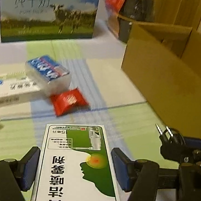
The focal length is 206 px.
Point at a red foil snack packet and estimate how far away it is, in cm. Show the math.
Location: (70, 101)
Endpoints: (53, 107), (83, 96)
Apparent size = √((83 - 53)² + (107 - 96)²) = 32 px
Actual size ≈ 5.9 cm
Distance = focal length × actual size / apparent size = 206 × 5.9 / 32 = 38.0 cm
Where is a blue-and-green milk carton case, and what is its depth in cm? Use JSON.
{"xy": [50, 6], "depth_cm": 50.7}
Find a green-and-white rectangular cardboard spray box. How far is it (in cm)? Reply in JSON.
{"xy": [78, 163], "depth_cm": 12.3}
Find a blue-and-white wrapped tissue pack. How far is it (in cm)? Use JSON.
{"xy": [49, 74], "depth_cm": 36.1}
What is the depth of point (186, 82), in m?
0.31
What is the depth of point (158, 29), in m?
0.45
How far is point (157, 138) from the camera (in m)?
0.36
